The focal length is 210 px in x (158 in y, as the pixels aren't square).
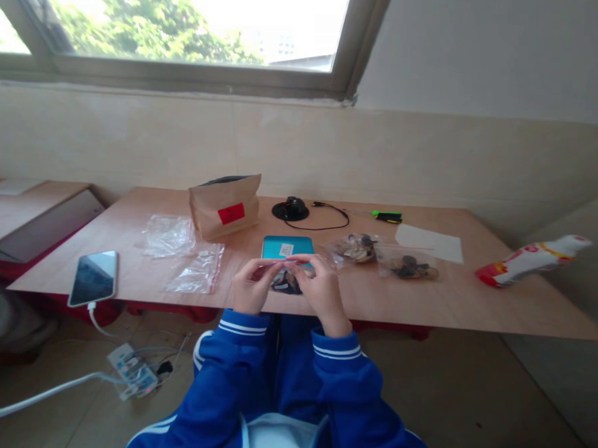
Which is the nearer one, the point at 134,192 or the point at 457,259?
the point at 457,259

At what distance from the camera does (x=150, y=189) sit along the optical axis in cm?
72.7

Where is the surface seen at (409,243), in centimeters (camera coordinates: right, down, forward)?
(31.0, 7.5, 65.8)

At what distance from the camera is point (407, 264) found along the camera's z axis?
55.4 centimetres

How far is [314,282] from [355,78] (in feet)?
1.993

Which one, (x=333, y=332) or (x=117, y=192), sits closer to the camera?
(x=333, y=332)

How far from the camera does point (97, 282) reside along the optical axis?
411 mm

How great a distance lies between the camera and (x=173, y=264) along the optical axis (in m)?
0.481

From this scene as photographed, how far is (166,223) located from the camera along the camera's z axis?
0.578 meters

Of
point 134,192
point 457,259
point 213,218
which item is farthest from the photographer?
point 134,192

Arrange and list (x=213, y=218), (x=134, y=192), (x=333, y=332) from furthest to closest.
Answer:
(x=134, y=192) > (x=213, y=218) > (x=333, y=332)

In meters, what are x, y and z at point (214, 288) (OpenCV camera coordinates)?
(-0.188, 0.189, 0.447)

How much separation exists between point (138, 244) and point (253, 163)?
18.03 inches

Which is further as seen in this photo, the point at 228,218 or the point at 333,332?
the point at 228,218

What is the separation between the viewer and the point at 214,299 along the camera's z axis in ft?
1.409

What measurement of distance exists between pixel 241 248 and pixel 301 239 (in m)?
0.166

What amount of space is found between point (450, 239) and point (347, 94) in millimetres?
596

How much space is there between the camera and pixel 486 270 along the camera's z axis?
0.573 metres

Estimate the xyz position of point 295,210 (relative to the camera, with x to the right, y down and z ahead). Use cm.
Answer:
(-1.8, -6.0, 70.6)

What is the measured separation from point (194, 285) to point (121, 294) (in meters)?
0.149

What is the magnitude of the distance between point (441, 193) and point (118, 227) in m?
1.018

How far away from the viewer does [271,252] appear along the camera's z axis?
529 mm

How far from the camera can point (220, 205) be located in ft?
1.555
